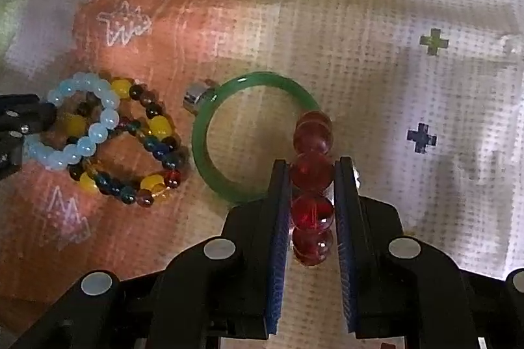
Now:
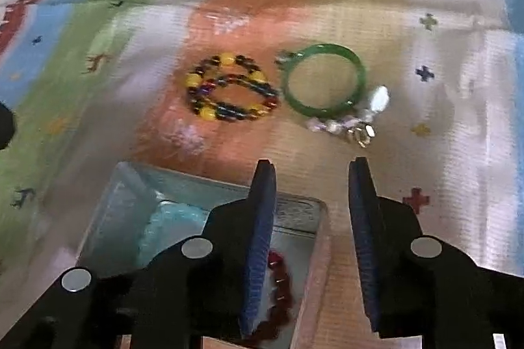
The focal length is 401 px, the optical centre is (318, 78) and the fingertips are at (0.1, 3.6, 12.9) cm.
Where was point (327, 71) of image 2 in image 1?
[265, 120]
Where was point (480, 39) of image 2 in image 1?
[514, 80]
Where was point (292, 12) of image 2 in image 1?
[216, 14]
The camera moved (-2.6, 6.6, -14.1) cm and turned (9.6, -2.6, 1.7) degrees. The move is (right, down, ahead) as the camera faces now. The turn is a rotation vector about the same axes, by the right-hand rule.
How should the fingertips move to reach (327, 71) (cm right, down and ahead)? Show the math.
Match in image 1: (265, 120)
Lens distortion: small
With the camera's turn undone = (265, 120) rotated by (-9.6, 2.6, -1.7) degrees = (284, 191)
Parallax in y = 191 − 71 = 120 px
Pixels from centre = 191 − 78 = 113 px
Depth = (focal length × move down − pixels from centre × move ahead) ÷ parallax = (401 × 6.6 − 113 × (-14.1)) ÷ 120 = (2646.6 − (-1593.3)) ÷ 120 = 4239.9 ÷ 120 = 35.3 cm
Right of the camera = (x − centre x) × depth ÷ focal length = (327 − 318) × 35.3 ÷ 401 = 0.8 cm
Down from the camera = (y − centre y) × depth ÷ focal length = (71 − 78) × 35.3 ÷ 401 = -0.6 cm
From the fingertips = (right, down, depth) − fingertips = (0.8, -0.6, 35.3) − (0.1, 3.6, 12.9) = (0.7, -4.2, 22.4) cm
Between the fingers? no
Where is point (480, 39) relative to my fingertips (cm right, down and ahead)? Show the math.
Match in image 1: (514, 80)
Lens distortion: noticeable, but triangulation still works here
With the camera's turn undone = (514, 80) rotated by (-9.6, 2.6, -1.7) degrees = (541, 142)
Parallax in y = 142 − 39 = 103 px
Pixels from centre = 142 − 78 = 64 px
Depth = (focal length × move down − pixels from centre × move ahead) ÷ parallax = (401 × 6.6 − 64 × (-14.1)) ÷ 103 = (2646.6 − (-902.4)) ÷ 103 = 3549 ÷ 103 = 34.5 cm
Right of the camera ≈ 14.8 cm
Down from the camera ≈ -3.6 cm
From the fingertips = (right, down, depth) − fingertips = (14.8, -3.6, 34.5) − (0.1, 3.6, 12.9) = (14.7, -7.2, 21.6) cm
Between the fingers? no
